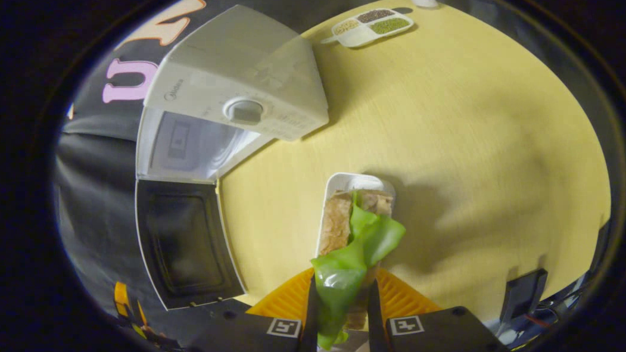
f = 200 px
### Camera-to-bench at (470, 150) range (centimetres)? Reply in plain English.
15.7 centimetres.

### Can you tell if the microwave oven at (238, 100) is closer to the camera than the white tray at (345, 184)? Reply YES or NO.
YES

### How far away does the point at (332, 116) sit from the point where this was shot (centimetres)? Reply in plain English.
28.7 centimetres or so.

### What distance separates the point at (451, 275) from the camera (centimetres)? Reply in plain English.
I'd say 14.7 centimetres.

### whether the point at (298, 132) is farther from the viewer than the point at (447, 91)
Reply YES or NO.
YES

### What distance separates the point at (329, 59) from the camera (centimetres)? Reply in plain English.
Approximately 30.8 centimetres.

